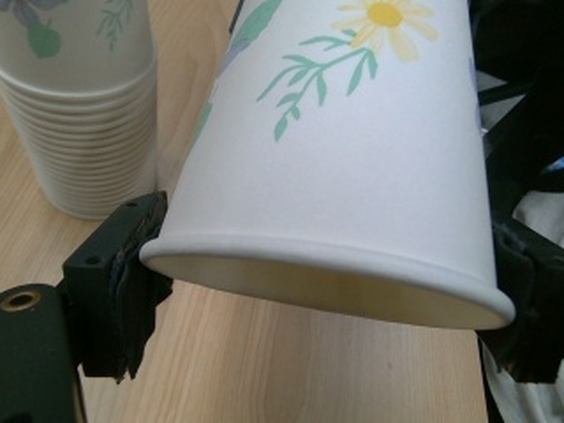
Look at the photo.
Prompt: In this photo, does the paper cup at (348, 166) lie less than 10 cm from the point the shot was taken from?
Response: Yes.

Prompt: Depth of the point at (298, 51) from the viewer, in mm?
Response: 68 mm.

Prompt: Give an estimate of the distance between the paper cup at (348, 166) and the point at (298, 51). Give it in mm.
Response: 24 mm.

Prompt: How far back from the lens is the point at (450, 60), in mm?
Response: 72 mm.

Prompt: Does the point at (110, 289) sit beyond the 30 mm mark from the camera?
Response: Yes.

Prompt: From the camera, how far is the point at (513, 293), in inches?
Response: 2.9 in.

